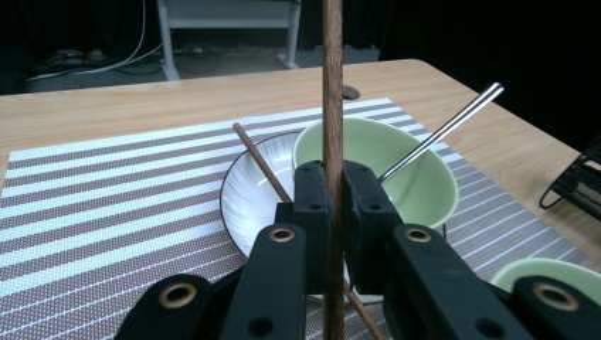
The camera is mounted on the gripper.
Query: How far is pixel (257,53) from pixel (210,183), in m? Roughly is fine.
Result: 2.02
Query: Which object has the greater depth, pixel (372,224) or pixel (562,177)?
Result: pixel (562,177)
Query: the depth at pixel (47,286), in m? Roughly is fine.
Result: 0.20
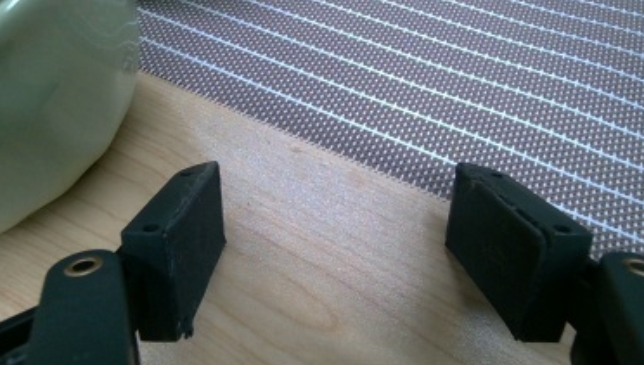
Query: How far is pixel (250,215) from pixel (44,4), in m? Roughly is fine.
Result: 0.07
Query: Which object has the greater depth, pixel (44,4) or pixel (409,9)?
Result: pixel (409,9)
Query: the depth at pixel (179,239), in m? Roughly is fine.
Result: 0.07
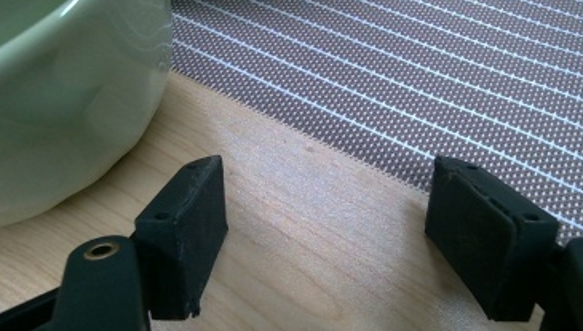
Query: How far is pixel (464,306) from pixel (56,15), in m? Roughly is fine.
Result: 0.11
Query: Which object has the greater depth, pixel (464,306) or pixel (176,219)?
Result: pixel (464,306)
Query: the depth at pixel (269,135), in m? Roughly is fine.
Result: 0.12
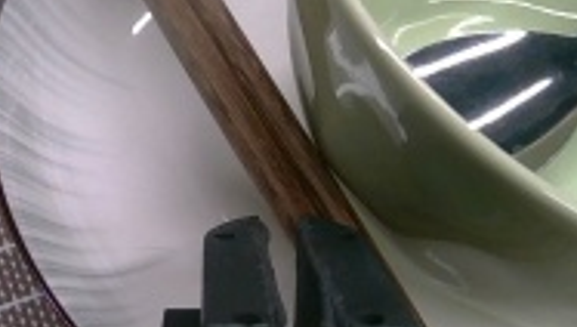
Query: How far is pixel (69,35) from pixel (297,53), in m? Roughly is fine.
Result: 0.06
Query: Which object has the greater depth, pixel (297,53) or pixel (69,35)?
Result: pixel (69,35)
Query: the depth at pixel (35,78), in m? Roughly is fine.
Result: 0.13
